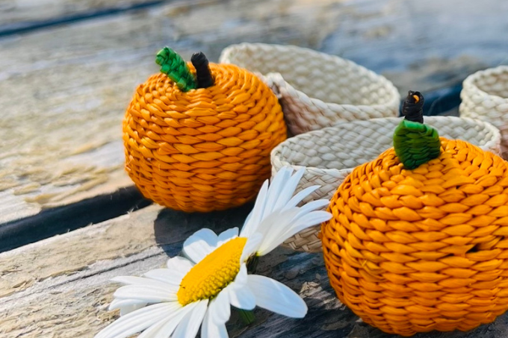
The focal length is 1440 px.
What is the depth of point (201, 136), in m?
0.338
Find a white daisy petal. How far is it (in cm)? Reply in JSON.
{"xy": [132, 323], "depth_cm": 29.7}
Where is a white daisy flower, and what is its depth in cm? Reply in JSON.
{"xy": [210, 284], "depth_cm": 30.2}
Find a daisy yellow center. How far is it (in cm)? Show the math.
Position in the image: (212, 272)
Endpoints: (180, 303), (247, 240)
Span in pixels = √((247 − 180)² + (303 − 240)²) = 92 px
Real span ≈ 1.9 cm
Distance from the camera = focal length × real span / span in pixels = 1440 × 1.9 / 92 = 29.7 cm
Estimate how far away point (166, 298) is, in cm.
30.3
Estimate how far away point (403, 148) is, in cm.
29.2
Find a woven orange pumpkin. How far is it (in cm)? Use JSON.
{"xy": [429, 233], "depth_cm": 29.0}
